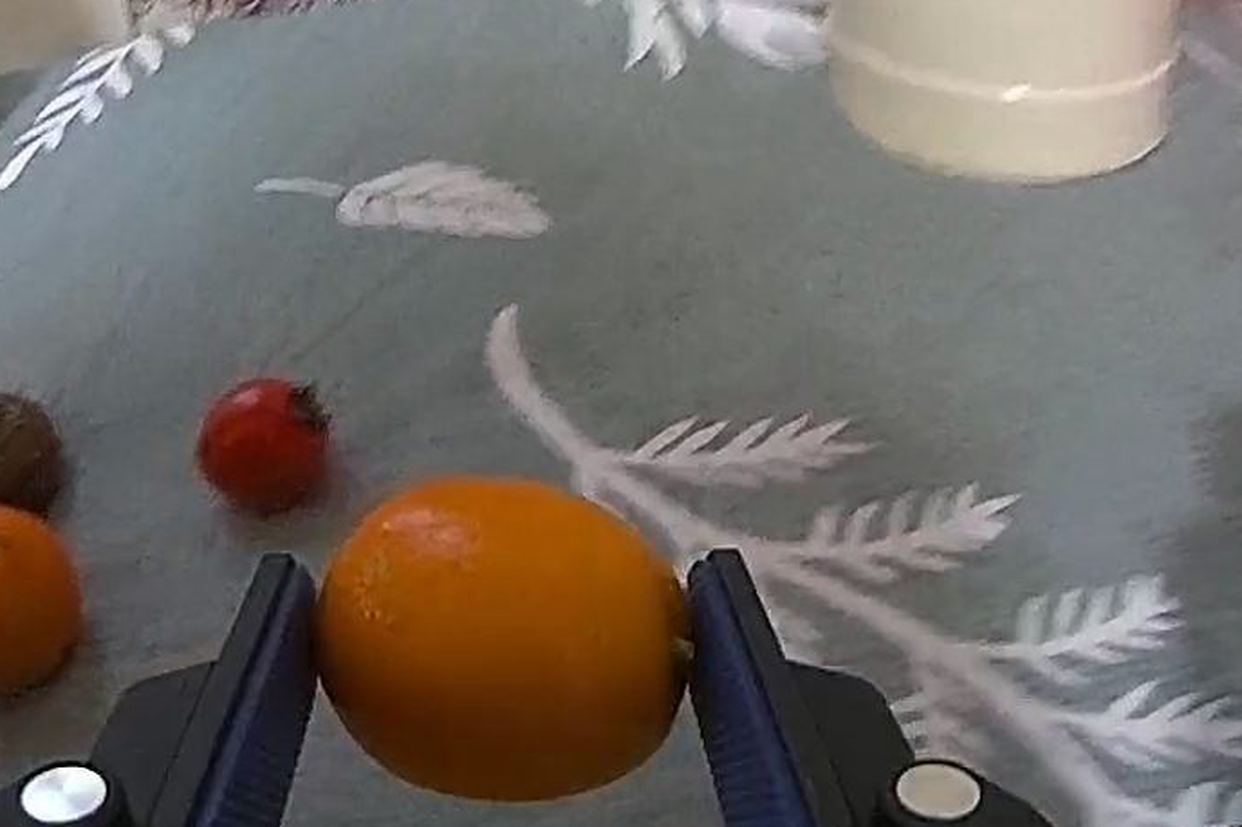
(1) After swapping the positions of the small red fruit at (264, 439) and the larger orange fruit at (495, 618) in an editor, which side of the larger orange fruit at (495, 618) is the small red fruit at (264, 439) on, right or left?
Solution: Right
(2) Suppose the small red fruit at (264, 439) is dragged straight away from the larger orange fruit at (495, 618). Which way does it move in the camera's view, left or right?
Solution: Left
